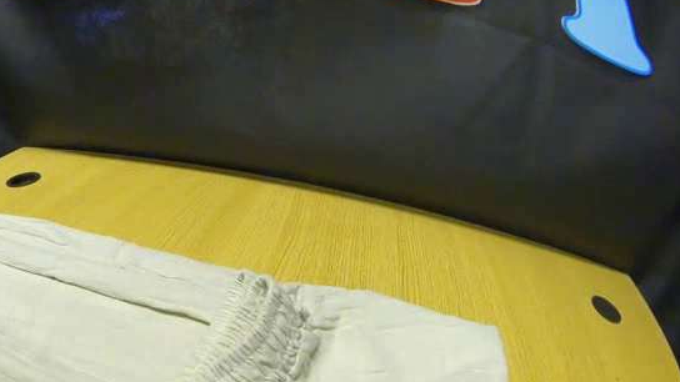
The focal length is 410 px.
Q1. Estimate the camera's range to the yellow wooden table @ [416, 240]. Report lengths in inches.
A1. Its depth is about 20.1 inches.

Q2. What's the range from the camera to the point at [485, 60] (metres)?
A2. About 0.480 metres.

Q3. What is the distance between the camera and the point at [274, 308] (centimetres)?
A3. Roughly 23.3 centimetres from the viewpoint.

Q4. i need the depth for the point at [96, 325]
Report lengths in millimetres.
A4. Looks like 250 millimetres.

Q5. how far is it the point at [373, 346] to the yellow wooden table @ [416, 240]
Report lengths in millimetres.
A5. roughly 245 millimetres

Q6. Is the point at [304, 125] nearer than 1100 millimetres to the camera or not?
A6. yes

